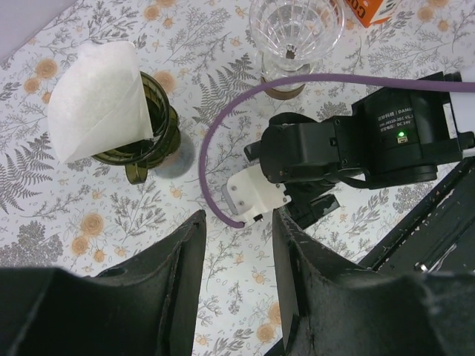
**Question:** Answer left or right: which side of the hand is the white paper coffee filter on in the photo?
**Answer:** left

**Question:** Is the olive-green dripper at a distance of more than 0.1 meters from the gripper's fingertips, in a straight line? (yes/no)
**Answer:** yes

**Question:** vertically in the picture, does the olive-green dripper go down or up to reach the white paper coffee filter?
**Answer:** up

